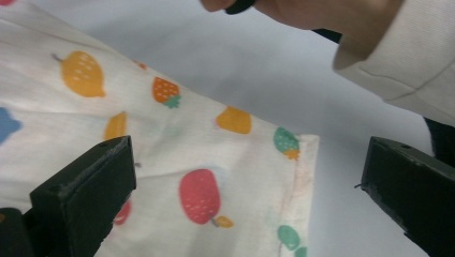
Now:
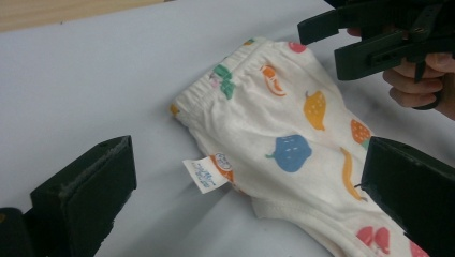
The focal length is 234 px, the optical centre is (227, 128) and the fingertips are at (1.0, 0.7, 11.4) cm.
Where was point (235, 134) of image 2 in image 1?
out of view
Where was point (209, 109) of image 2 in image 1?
out of view
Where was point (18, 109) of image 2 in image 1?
out of view
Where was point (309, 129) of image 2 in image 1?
[65, 99]
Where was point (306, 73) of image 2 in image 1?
[32, 30]
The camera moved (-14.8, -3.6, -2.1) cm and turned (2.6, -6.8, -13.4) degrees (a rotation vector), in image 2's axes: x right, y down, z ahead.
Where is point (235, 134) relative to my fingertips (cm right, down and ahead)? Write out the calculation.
Match in image 1: out of view, so can't triangulate
Estimated depth: about 14.7 cm
Right of the camera = (x - centre x) * depth / focal length = (235 - 227) * 14.7 / 234 = 0.5 cm
Down from the camera = (y - centre y) * depth / focal length = (134 - 128) * 14.7 / 234 = 0.4 cm
Offset = (right, down, depth) - fingertips = (0.5, 0.4, 14.7) - (1.0, 0.7, 11.4) = (-0.5, -0.3, 3.3) cm
Between the fingers? no
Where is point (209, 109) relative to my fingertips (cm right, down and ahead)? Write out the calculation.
Match in image 1: out of view, so can't triangulate
Estimated depth: about 15.0 cm
Right of the camera = (x - centre x) * depth / focal length = (209 - 227) * 15.0 / 234 = -1.2 cm
Down from the camera = (y - centre y) * depth / focal length = (109 - 128) * 15.0 / 234 = -1.2 cm
Offset = (right, down, depth) - fingertips = (-1.2, -1.2, 15.0) - (1.0, 0.7, 11.4) = (-2.2, -1.9, 3.6) cm
Between the fingers? no
